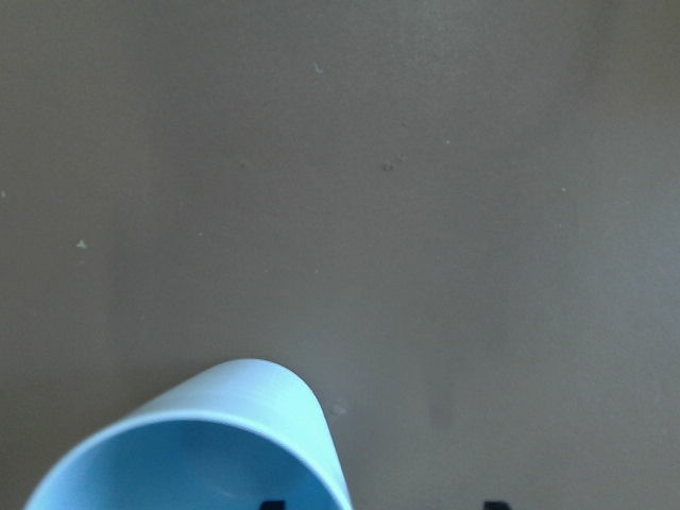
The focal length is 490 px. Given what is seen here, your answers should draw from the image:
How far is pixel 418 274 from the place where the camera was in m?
0.186

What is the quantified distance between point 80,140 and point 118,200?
26 millimetres

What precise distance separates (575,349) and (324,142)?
124 mm

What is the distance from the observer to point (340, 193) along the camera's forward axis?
184 millimetres

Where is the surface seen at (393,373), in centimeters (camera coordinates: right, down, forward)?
(2.0, 4.6, 18.7)

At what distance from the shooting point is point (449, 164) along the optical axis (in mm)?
184

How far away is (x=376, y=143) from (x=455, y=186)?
34 mm

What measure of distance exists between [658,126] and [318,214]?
133 mm

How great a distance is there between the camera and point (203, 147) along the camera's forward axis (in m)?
0.182

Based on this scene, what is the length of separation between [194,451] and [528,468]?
0.128 meters

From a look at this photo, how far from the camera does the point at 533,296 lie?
18.7cm

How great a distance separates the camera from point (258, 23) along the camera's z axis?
18.0cm

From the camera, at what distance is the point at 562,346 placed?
0.188m

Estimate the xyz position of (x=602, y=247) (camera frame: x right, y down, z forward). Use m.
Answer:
(0.099, -0.002, 0.187)

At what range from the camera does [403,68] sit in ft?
0.597

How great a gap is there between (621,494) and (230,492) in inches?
5.96

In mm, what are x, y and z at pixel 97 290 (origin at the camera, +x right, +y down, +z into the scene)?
(-91, 14, 183)

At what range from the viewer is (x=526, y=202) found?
0.185 metres
